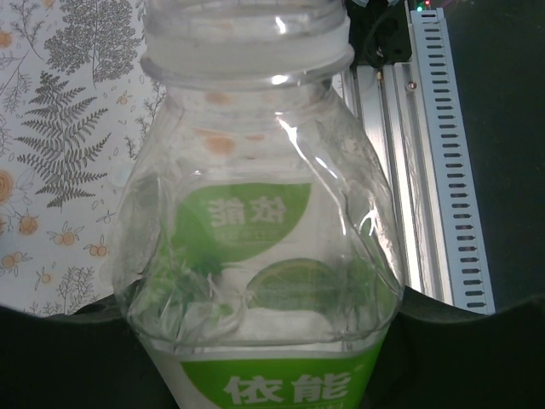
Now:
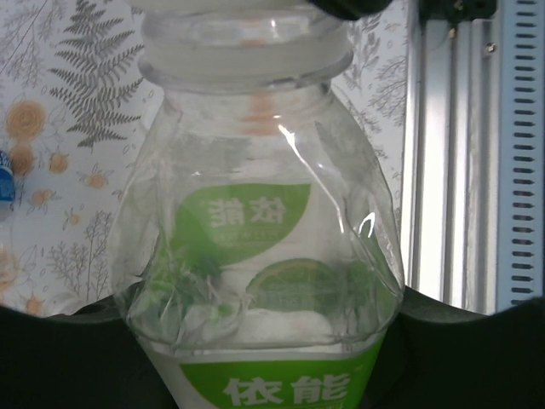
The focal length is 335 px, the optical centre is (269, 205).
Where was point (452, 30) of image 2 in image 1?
[379, 73]
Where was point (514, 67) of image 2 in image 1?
[434, 99]
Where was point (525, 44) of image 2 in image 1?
[440, 80]
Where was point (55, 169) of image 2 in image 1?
[25, 232]
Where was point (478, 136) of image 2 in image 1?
[414, 160]
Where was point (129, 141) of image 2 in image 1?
[98, 197]
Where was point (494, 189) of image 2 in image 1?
[435, 205]
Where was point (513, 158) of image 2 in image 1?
[446, 175]
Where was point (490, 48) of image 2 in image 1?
[412, 85]
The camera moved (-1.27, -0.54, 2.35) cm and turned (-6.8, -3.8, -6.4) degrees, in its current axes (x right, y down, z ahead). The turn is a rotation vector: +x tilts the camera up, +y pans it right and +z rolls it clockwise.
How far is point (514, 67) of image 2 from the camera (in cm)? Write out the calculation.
In image 1: (434, 99)
Lens distortion: small
With the camera's turn undone = (434, 99) rotated by (6.8, 3.8, 6.4) degrees = (485, 71)
Parallax in x = 485 − 514 = -29 px
Pixels from centre = 485 − 269 = 216 px
Depth = (focal length × move right − pixels from centre × move ahead) ÷ parallax = (335 × (-1.27) − 216 × 2.35) ÷ (-29) = (-425.45 − 507.6) ÷ (-29) = -933.05 ÷ (-29) = 32.2 cm
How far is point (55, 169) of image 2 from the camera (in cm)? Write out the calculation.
In image 1: (25, 232)
Lens distortion: small
With the camera's turn undone = (25, 232) rotated by (6.8, 3.8, 6.4) degrees = (58, 167)
Parallax in x = 58 − 55 = 3 px, too small to triangulate
Estimated depth ≈ 32.3 cm
